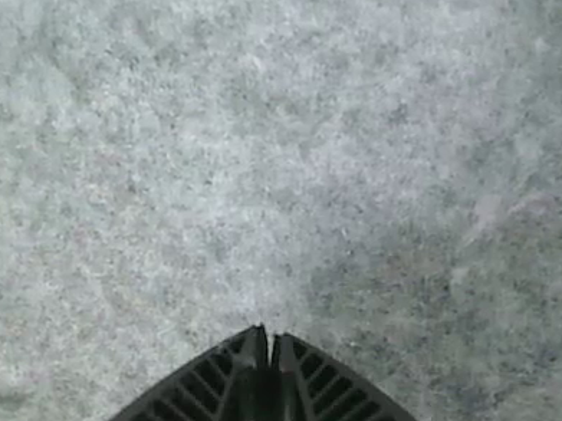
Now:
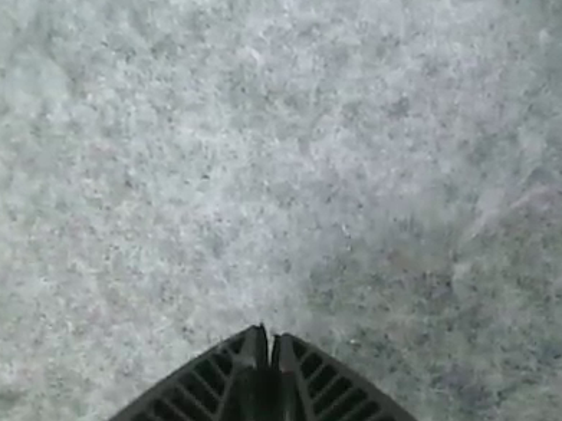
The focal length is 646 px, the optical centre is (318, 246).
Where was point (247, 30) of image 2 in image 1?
[249, 38]
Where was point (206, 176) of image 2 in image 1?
[208, 181]
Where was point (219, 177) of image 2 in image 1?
[221, 182]
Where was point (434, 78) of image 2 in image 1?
[433, 85]
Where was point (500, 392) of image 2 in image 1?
[497, 394]
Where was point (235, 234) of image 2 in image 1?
[236, 239]
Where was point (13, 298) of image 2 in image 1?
[19, 301]
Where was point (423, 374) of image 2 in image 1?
[421, 376]
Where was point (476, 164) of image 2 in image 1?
[474, 170]
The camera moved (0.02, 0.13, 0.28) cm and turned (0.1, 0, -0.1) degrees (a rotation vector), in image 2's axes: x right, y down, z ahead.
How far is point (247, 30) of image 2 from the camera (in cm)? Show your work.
In image 1: (249, 38)
Lens distortion: small
With the camera's turn undone = (249, 38) rotated by (-0.1, 0, 0.1) degrees = (249, 39)
Parallax in y = 39 - 30 = 9 px, too small to triangulate
Depth: about 15.5 cm
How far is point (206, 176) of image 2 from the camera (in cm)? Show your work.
In image 1: (208, 181)
Lens distortion: small
With the camera's turn undone = (208, 181) rotated by (-0.1, 0, 0.1) degrees = (208, 182)
Parallax in y = 182 - 176 = 6 px, too small to triangulate
Depth: about 15.2 cm
